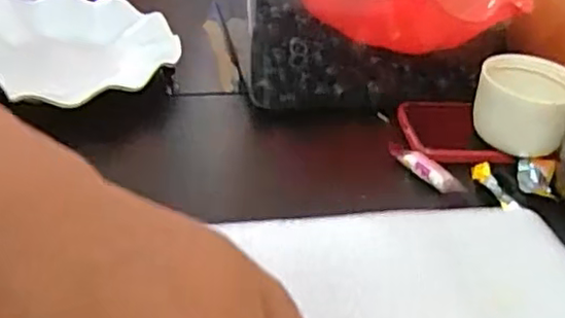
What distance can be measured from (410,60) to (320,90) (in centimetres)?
10.3

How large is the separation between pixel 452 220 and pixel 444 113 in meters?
0.133

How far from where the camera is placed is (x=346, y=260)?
35.4 centimetres

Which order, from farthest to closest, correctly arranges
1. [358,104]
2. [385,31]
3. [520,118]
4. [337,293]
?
[385,31], [358,104], [520,118], [337,293]

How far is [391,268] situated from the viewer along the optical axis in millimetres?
353

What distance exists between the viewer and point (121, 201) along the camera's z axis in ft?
0.632

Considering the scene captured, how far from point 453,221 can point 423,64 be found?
0.641ft

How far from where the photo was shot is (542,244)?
385mm

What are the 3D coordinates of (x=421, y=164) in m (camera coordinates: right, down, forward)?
(0.090, 0.003, 0.436)

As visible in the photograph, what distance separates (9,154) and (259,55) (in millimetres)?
336

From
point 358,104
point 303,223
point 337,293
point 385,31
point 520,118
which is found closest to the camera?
point 337,293

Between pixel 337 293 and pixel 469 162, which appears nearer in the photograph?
pixel 337 293

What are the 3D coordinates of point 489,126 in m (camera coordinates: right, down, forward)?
(0.139, -0.022, 0.450)

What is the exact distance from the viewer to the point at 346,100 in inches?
19.64

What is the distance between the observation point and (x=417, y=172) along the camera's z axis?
0.439 metres

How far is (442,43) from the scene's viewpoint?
54.3 centimetres

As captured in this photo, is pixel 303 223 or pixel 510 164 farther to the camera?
pixel 510 164

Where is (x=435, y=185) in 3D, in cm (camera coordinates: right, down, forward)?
(9.7, 1.7, 42.7)

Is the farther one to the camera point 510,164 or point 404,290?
point 510,164

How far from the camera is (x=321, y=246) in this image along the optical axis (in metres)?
0.360

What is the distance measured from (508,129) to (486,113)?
0.018 meters

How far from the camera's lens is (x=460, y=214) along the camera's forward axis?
0.397 m

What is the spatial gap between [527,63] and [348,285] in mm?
232
